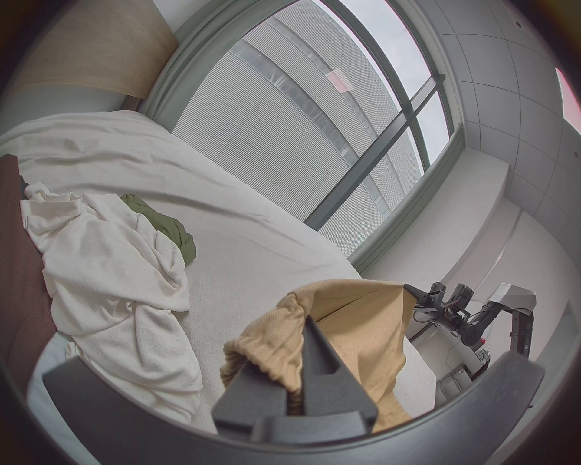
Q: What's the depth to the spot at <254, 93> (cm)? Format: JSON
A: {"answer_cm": 81.6}
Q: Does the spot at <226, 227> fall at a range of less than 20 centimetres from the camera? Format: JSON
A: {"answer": false}
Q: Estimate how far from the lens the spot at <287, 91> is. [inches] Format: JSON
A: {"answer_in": 34.1}
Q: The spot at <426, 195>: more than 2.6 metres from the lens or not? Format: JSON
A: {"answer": false}
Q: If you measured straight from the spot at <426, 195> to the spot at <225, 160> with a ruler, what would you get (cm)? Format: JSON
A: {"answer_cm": 230.4}
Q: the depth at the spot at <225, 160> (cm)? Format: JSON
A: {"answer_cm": 99.0}
